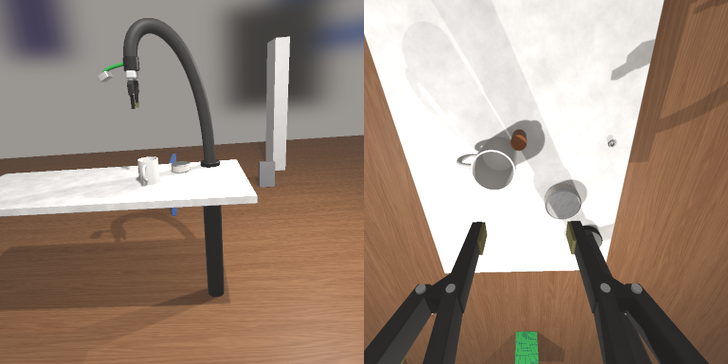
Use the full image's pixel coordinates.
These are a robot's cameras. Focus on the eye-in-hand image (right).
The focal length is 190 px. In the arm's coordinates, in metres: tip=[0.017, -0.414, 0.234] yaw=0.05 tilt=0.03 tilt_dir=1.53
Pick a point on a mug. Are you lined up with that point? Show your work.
Mug: at (492, 164)
Spot straight below the gripper: (524, 143)
Error right in the picture ~ -0.074 m
Error up in the picture ~ -0.061 m
Picture right, in the arm's axes = (cos(yaw), sin(yaw)) = (cos(0.05), sin(0.05)) = (0.999, 0.050)
Picture up, in the arm's axes = (-sin(yaw), cos(yaw)) = (-0.050, 0.999)
Move = error right * picture right + error up * picture up = -0.074 * (0.999, 0.050) + (-0.061) * (-0.050, 0.999) = (-0.071, -0.065) m
New position = tip + move = (0.017, -0.414) + (-0.071, -0.065) = (-0.054, -0.479) m
Distance to move = sqrt((-0.071)**2 + (-0.065)**2) = 0.096 m
Lined up (within 0.02 m)? 0.096 >= 0.02, so no
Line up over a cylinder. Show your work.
Cylinder: at (518, 140)
Spot straight below the gripper: (524, 143)
Error right in the picture ~ -0.011 m
Error up in the picture ~ 0.006 m
Picture right, in the arm's axes = (cos(yaw), sin(yaw)) = (cos(0.05), sin(0.05)) = (0.999, 0.050)
Picture up, in the arm's axes = (-sin(yaw), cos(yaw)) = (-0.050, 0.999)
Move = error right * picture right + error up * picture up = -0.011 * (0.999, 0.050) + 0.006 * (-0.050, 0.999) = (-0.011, 0.005) m
New position = tip + move = (0.017, -0.414) + (-0.011, 0.005) = (0.006, -0.409) m
Distance to move = sqrt((-0.011)**2 + 0.005**2) = 0.012 m
Lined up to begin with (within 0.02 m)? 0.012 < 0.02, so yes
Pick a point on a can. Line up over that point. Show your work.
Can: at (562, 201)
Spot straight below the gripper: (524, 143)
Error right in the picture ~ 0.085 m
Error up in the picture ~ -0.143 m
Picture right, in the arm's axes = (cos(yaw), sin(yaw)) = (cos(0.05), sin(0.05)) = (0.999, 0.050)
Picture up, in the arm's axes = (-sin(yaw), cos(yaw)) = (-0.050, 0.999)
Move = error right * picture right + error up * picture up = 0.085 * (0.999, 0.050) + (-0.143) * (-0.050, 0.999) = (0.092, -0.139) m
New position = tip + move = (0.017, -0.414) + (0.092, -0.139) = (0.109, -0.553) m
Distance to move = sqrt(0.092**2 + (-0.139)**2) = 0.167 m
Lined up to begin with (within 0.02 m)? 0.167 >= 0.02, so no
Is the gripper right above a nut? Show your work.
Nut: at (613, 143)
Spot straight below the gripper: (524, 143)
Error right in the picture ~ 0.191 m
Error up in the picture ~ -0.019 m
Picture right, in the arm's axes = (cos(yaw), sin(yaw)) = (cos(0.05), sin(0.05)) = (0.999, 0.050)
Picture up, in the arm's axes = (-sin(yaw), cos(yaw)) = (-0.050, 0.999)
Move = error right * picture right + error up * picture up = 0.191 * (0.999, 0.050) + (-0.019) * (-0.050, 0.999) = (0.192, -0.009) m
New position = tip + move = (0.017, -0.414) + (0.192, -0.009) = (0.209, -0.423) m
Distance to move = sqrt(0.192**2 + (-0.009)**2) = 0.192 m
Lined up (within 0.02 m)? 0.192 >= 0.02, so no
